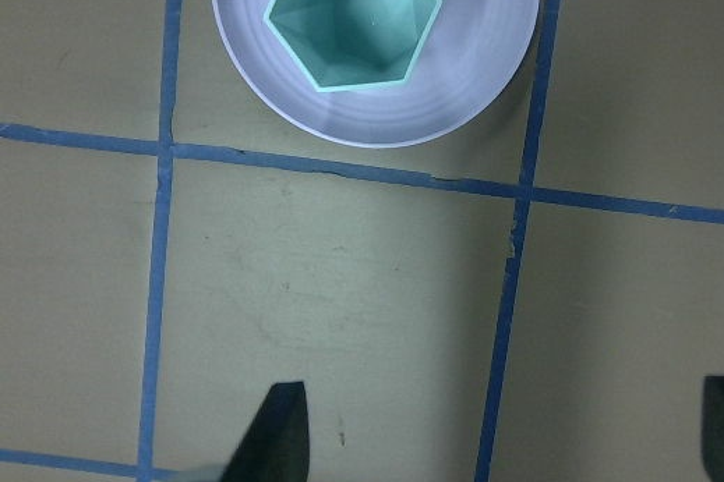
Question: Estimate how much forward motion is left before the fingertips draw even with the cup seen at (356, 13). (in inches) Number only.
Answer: 10.6

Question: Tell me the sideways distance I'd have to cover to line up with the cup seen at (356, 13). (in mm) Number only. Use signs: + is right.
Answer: -75

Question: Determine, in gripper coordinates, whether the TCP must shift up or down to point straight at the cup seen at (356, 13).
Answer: up

